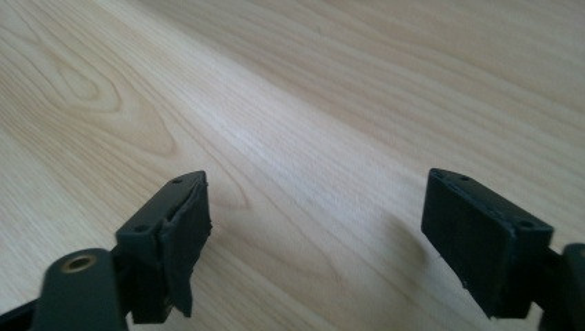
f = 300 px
Which of these two is further from the camera: the counter at (359, 88), the spot at (294, 196)? Answer in a sentence.
Answer: The counter at (359, 88) is further.
Which of these two is further from the camera: the spot at (175, 131), the spot at (318, 58)? Answer in a sentence.
Answer: The spot at (318, 58) is further.
Which of these two is further from the camera: the spot at (142, 170), the spot at (400, 68)? Answer in a sentence.
Answer: The spot at (400, 68) is further.
